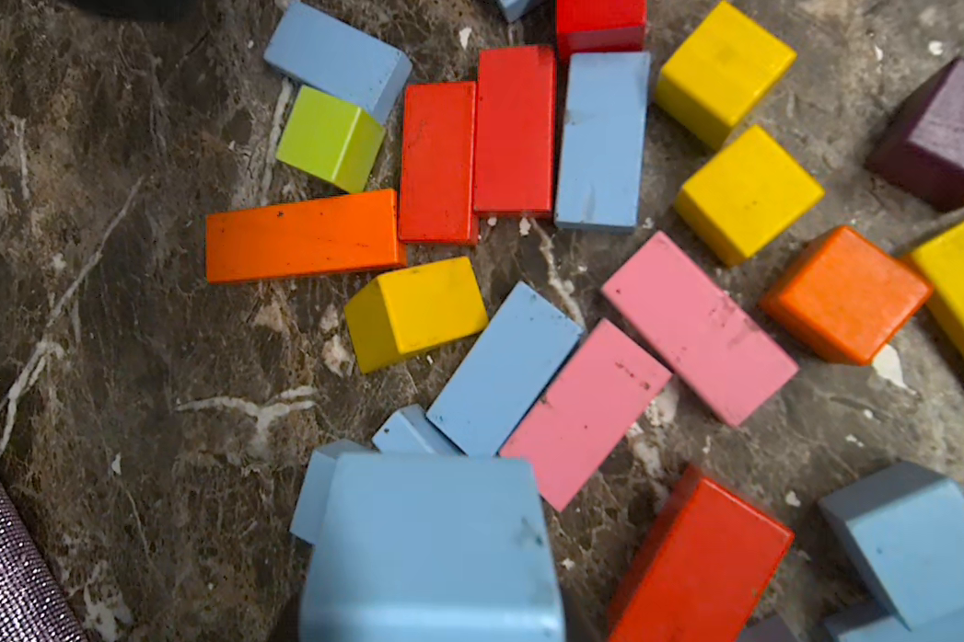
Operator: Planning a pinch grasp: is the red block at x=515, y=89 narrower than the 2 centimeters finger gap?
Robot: No
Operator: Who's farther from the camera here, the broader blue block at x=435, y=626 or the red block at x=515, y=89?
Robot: The red block
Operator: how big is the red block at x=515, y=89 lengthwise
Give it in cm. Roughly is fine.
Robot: 6 centimeters
